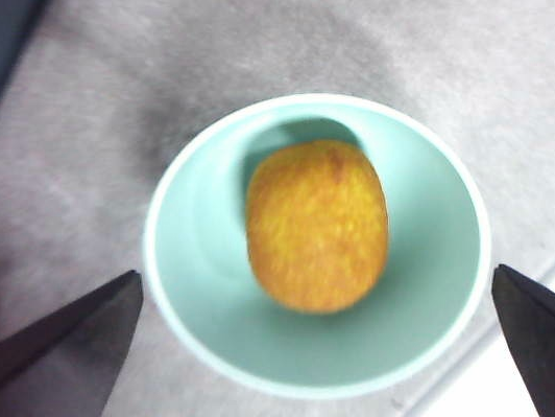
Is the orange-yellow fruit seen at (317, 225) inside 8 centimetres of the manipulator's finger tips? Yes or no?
Yes.

